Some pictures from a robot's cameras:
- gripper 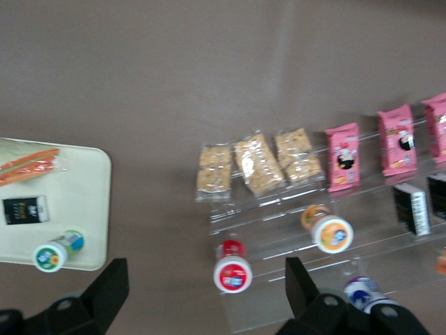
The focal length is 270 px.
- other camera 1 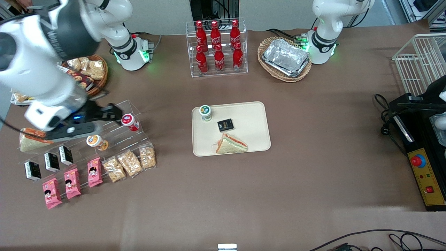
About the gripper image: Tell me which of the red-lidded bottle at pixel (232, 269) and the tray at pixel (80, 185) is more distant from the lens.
The tray.
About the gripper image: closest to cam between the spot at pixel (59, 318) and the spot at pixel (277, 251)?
The spot at pixel (59, 318).
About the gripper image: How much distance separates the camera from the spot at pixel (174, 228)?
57.4 cm.
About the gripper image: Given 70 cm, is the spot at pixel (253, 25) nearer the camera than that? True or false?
True.
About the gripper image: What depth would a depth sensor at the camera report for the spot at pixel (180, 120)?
54.4 cm.
